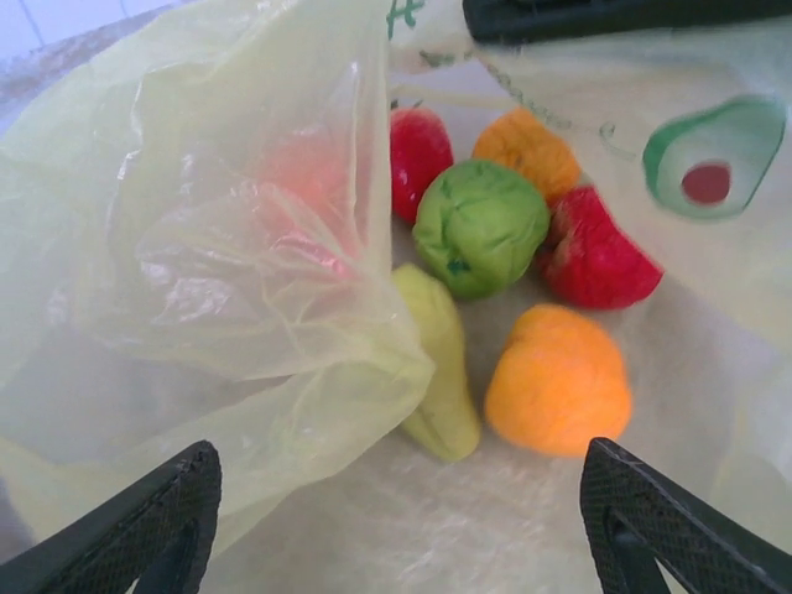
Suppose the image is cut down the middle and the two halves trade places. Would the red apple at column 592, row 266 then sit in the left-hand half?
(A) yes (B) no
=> (A)
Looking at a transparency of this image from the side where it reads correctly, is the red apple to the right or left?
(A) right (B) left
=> (A)
